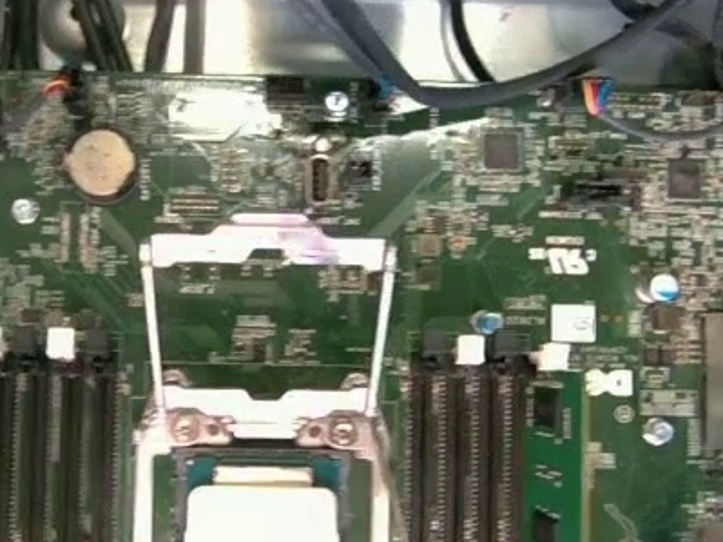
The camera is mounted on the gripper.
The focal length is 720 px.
So how far away from us is the spot at pixel (499, 227) in this picture (m)? Number only.
=> 0.229
So how far away from us is the cpu at pixel (250, 535) in this picture (m)? Number only.
=> 0.200
So how far away from us is the spot at pixel (106, 44) in this picture (m)? Number only.
=> 0.229
So how far away from us is the spot at pixel (441, 58) in this picture (m)? Number only.
=> 0.247
So how far away from us is the spot at pixel (636, 290) in this picture (m)? Number only.
=> 0.233
